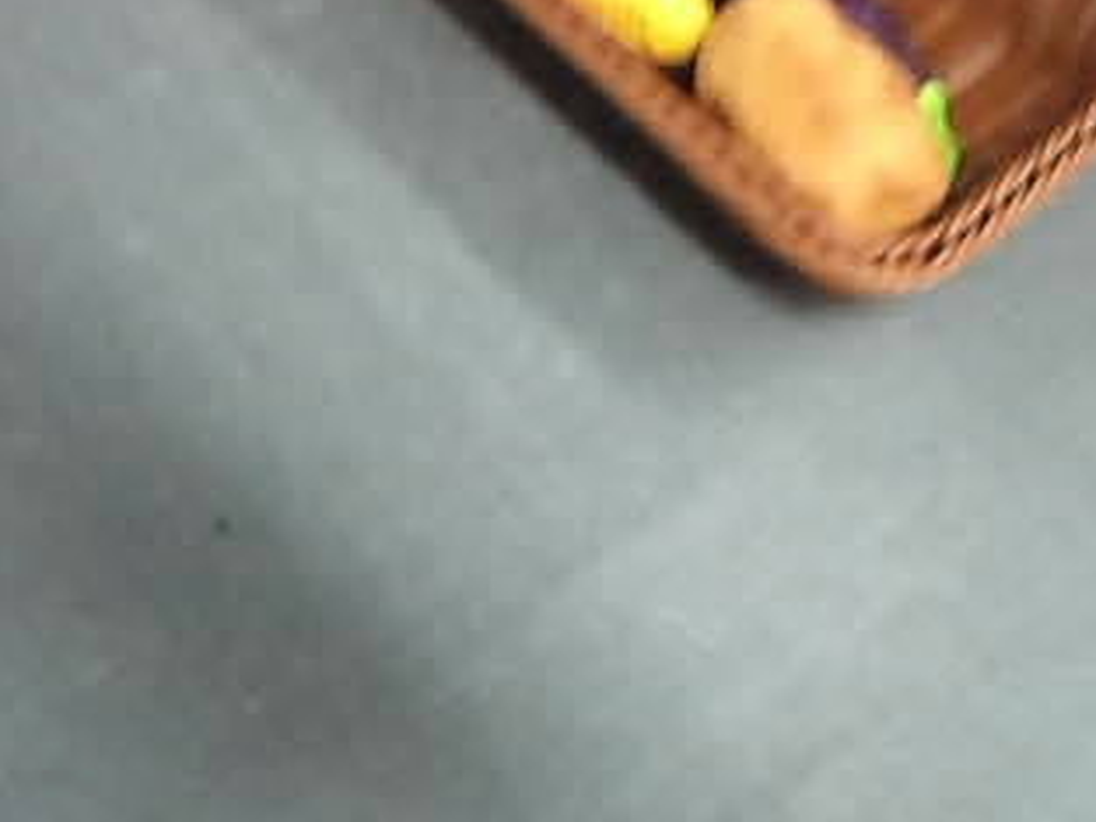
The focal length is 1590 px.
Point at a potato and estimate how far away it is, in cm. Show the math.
Position in the image: (796, 75)
Edges: (724, 6), (934, 207)
Apparent size = √((934 - 724)² + (207 - 6)²) = 291 px
Actual size ≈ 9.3 cm
Depth = focal length · actual size / apparent size = 1590 · 9.3 / 291 = 50.8 cm
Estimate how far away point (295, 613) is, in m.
0.460
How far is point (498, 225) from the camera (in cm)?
52.3
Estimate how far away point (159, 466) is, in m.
0.475
